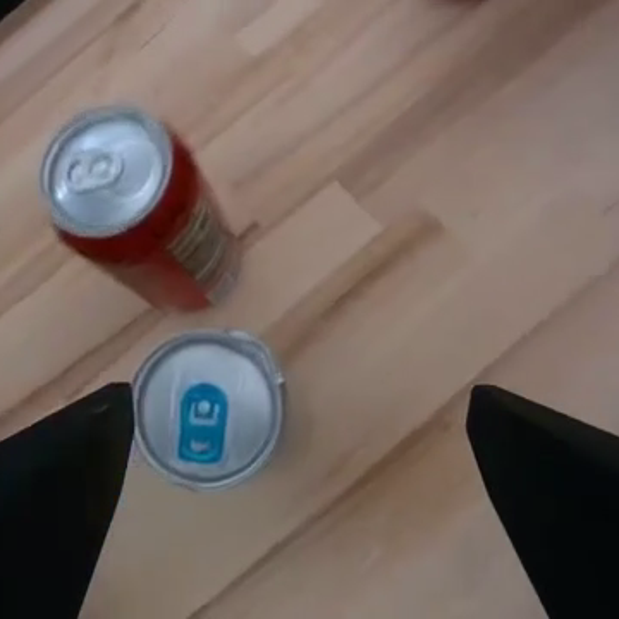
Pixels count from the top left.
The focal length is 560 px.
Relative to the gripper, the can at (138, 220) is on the left.
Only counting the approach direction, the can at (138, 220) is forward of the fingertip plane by 10.9 centimeters.
